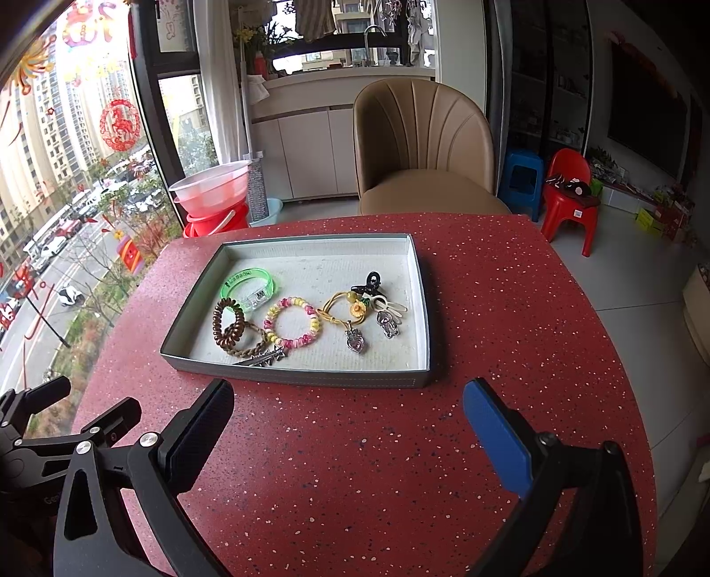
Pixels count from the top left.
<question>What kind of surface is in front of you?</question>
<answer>A speckled red tabletop</answer>
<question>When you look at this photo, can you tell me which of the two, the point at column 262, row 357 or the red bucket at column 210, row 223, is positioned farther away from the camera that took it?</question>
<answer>red bucket</answer>
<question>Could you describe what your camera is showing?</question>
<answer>A shallow tray of bracelets, hair ties and other small accessories sits on a red table in a home, with a tan chair behind it and a street visible through the window.</answer>
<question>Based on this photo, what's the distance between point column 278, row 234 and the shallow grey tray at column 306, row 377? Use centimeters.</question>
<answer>30.6</answer>
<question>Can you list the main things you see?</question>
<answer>Tray, bracelets, hair ties, chairs, bucket, window, sink tap</answer>
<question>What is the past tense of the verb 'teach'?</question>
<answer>Taught</answer>
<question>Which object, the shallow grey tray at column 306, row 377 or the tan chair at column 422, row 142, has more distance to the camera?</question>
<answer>tan chair</answer>
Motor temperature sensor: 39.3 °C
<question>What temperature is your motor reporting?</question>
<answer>39.3 °C</answer>
